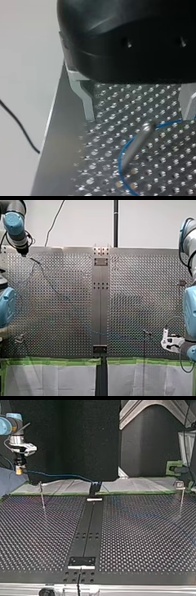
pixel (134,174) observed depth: 0.346 m
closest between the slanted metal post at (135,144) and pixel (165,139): The slanted metal post at (135,144)
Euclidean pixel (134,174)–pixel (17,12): 0.971 m
